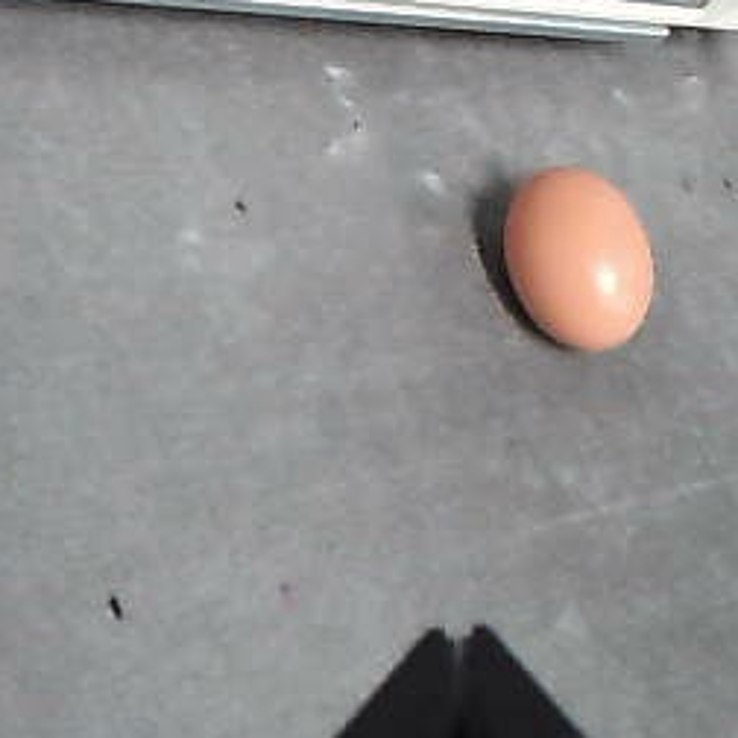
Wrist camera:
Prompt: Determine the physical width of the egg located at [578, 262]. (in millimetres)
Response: About 47 mm.

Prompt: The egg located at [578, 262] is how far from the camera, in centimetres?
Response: 40.2 cm, roughly.

